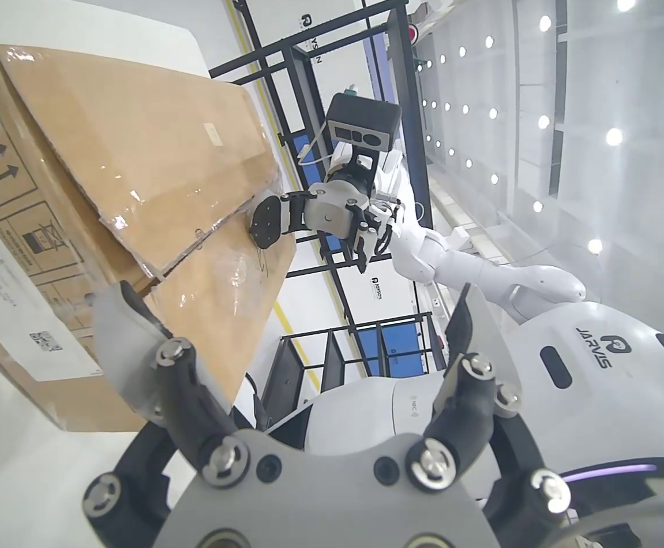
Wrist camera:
Depth to the box at (119, 127), please. Answer in cm. Don't use digits.
fourteen centimetres
Please tell me whether the spot at (445, 189) or the spot at (65, 160) is farther from the camera.
the spot at (445, 189)
how far away is the spot at (445, 189) from the box at (119, 127)
Answer in cm. Don't use digits.
six hundred thirty-two centimetres
From the viewpoint of this shot, is the spot at (552, 37) under 170 centimetres away?
no
How far away does the spot at (420, 381) sit from the point where this was shot (cm)? Don't use digits.
fifty-four centimetres
What's the z-distance of the spot at (224, 513) from the camera (cm)? Don't use digits.
five centimetres
The spot at (337, 257) and the spot at (281, 394): which one is nearer to the camera?
the spot at (281, 394)
how far is it the spot at (281, 394) to the spot at (65, 160)
Answer in cm. Don't use digits.
one hundred eighty-five centimetres
